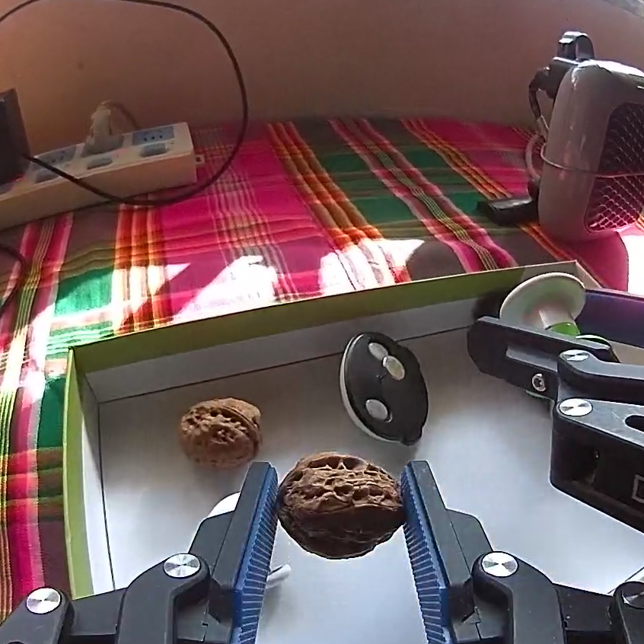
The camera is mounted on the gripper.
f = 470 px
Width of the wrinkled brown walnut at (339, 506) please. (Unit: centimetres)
About 2.9 centimetres.

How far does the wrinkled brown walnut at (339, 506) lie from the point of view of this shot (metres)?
About 0.102 metres.

